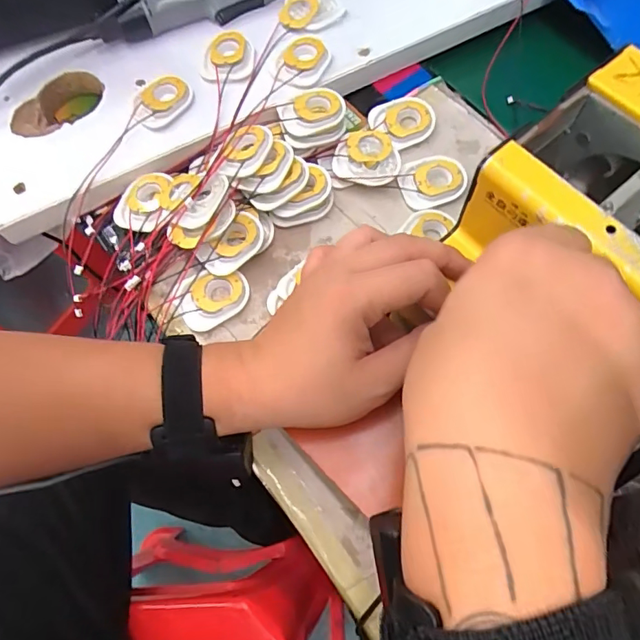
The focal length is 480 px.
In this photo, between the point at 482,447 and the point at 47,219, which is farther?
the point at 47,219

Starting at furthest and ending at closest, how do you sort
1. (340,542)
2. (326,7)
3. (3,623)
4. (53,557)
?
(326,7)
(53,557)
(3,623)
(340,542)

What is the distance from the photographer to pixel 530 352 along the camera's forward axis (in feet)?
0.522

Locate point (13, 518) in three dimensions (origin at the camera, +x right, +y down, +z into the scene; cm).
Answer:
(-27.0, 17.5, 42.7)

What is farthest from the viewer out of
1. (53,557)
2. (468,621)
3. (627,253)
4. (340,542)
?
(53,557)

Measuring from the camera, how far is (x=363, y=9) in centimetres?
48.7

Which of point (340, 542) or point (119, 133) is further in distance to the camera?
point (119, 133)

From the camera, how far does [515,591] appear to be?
12.9cm

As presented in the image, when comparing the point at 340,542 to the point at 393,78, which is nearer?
the point at 340,542

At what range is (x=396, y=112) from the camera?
44.0 cm

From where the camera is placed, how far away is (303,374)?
26.4 centimetres

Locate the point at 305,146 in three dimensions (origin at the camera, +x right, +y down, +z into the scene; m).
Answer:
(-0.012, -0.152, 0.424)

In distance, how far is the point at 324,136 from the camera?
421mm

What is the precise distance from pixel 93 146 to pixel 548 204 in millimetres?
376

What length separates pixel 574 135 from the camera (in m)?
0.295

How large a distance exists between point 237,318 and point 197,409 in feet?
0.404

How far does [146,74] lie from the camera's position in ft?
1.465

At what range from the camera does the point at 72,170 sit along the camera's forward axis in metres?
0.420

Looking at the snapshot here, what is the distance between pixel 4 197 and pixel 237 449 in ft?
0.976

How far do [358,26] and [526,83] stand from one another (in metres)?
0.179

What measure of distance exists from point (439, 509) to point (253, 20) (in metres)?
0.484

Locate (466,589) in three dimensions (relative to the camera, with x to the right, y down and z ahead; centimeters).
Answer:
(4.0, 7.3, 13.2)

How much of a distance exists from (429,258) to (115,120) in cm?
32.5
